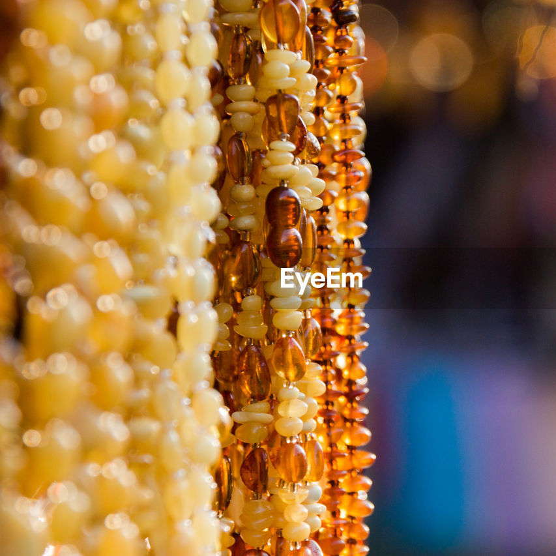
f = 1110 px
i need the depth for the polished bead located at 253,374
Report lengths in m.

That's 0.276 meters.

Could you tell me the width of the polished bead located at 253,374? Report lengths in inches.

Something like 0.3 inches.

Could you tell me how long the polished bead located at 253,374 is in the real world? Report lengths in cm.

Somewhere around 1.4 centimeters.

